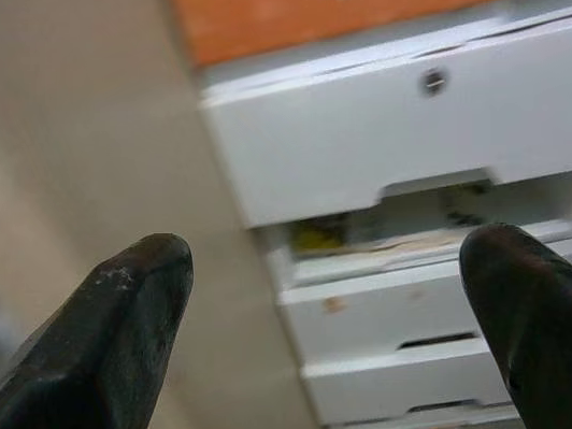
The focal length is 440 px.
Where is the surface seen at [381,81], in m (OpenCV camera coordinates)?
(0.082, -0.114, 0.376)

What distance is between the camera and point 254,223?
46.9 centimetres

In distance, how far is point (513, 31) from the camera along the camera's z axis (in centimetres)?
36.6

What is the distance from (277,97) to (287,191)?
9.7 centimetres

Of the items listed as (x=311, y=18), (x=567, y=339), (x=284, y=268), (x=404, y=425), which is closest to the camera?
(x=567, y=339)

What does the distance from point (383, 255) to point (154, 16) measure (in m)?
0.37

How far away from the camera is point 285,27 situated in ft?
1.21

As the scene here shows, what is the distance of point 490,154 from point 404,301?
0.741ft

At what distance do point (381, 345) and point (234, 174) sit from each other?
0.34m

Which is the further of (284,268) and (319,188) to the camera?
(284,268)

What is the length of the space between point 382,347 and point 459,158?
312mm

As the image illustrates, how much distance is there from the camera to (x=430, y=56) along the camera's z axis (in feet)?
1.20

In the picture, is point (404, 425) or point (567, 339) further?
point (404, 425)

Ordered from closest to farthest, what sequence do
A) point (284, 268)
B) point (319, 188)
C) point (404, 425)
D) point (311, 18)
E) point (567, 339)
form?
point (567, 339) < point (311, 18) < point (319, 188) < point (284, 268) < point (404, 425)

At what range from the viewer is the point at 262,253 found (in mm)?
522

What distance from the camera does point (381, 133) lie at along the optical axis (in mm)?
403

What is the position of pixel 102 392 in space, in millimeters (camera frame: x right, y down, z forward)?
(-25, 25, 60)

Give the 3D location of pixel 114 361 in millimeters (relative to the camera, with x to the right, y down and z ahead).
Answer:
(-25, 21, 62)

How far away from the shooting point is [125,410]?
0.221 ft

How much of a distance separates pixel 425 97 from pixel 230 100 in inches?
6.76

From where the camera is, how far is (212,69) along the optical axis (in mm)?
393

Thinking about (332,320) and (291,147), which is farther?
(332,320)

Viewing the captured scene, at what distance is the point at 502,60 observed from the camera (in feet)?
1.19
